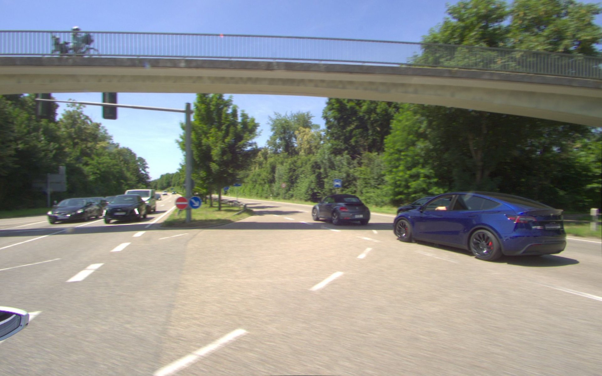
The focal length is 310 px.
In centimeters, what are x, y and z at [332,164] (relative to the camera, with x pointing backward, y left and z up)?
(-3619, -371, 334)

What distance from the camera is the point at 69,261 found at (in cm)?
703

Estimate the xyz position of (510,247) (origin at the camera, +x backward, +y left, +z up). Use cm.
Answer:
(-669, -455, -112)

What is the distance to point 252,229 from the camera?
13046 millimetres

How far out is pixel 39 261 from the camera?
23.4ft

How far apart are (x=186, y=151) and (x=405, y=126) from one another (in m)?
16.9

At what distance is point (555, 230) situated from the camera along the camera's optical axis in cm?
645

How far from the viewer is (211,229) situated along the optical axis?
1279 cm

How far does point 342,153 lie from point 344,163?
154 centimetres

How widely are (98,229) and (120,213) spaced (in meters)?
3.04

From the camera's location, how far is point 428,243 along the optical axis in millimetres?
9761

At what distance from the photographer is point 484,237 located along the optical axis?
7.31 meters

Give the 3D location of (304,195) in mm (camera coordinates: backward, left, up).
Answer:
(-43298, -468, -169)

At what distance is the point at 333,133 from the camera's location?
3727cm

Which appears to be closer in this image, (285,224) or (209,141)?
(285,224)

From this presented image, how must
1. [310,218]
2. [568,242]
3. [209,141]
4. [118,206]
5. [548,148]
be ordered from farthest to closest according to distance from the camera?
1. [548,148]
2. [209,141]
3. [310,218]
4. [118,206]
5. [568,242]

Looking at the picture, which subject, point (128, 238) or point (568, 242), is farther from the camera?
point (128, 238)

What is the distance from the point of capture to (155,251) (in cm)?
789

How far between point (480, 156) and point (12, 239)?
958 inches

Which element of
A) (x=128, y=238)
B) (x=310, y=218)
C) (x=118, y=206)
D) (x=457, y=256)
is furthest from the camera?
(x=310, y=218)

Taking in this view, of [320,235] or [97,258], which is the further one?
[320,235]

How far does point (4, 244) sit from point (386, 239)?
491 inches

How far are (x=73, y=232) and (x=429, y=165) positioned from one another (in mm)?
24548
